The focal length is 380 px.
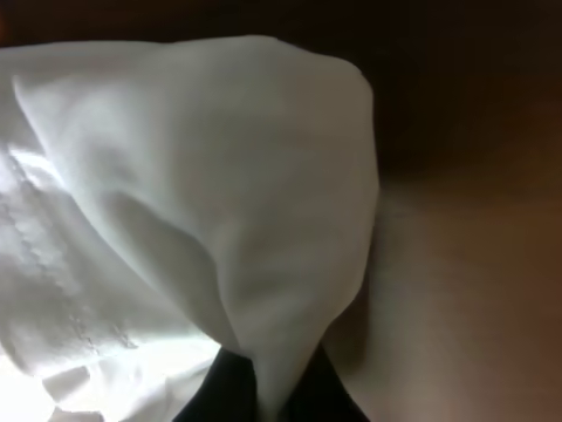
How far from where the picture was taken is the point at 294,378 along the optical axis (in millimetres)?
67

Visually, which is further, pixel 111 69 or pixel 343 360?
pixel 343 360

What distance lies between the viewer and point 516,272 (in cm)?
11.8

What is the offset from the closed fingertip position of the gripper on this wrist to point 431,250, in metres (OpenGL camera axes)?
(0.049, 0.022, -0.026)

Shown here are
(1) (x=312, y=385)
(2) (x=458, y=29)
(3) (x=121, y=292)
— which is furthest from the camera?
(3) (x=121, y=292)

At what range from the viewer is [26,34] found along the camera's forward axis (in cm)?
11.6

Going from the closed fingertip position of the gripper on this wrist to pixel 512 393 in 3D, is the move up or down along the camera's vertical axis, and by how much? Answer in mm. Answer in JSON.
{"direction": "down", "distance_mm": 32}

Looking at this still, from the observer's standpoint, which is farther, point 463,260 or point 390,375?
point 390,375

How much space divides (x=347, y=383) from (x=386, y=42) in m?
0.13

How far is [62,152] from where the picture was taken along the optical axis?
0.397ft

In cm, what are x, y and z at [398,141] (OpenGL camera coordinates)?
(3.3, 2.0, -10.8)

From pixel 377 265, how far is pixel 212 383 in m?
0.08

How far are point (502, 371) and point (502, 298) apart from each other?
32 millimetres

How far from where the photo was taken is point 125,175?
0.12 metres

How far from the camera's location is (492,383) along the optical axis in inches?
5.49

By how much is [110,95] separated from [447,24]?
9.5 cm

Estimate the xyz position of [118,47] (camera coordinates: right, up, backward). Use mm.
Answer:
(-48, 48, -111)

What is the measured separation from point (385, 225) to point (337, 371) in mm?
68

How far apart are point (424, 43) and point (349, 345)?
10.5 centimetres

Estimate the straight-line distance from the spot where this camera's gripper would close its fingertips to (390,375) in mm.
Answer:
74

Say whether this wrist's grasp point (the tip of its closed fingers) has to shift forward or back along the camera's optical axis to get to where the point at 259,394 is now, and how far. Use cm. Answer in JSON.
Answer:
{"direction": "back", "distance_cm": 2.6}

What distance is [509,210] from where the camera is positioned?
0.11 m

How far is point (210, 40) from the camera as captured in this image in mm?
103

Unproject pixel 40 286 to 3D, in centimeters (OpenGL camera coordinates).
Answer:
(-8.8, -2.8, -13.7)

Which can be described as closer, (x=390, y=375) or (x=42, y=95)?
(x=42, y=95)

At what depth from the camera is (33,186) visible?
0.13 meters

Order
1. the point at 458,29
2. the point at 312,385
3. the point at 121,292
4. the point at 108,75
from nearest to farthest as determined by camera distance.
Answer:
the point at 312,385 < the point at 458,29 < the point at 108,75 < the point at 121,292
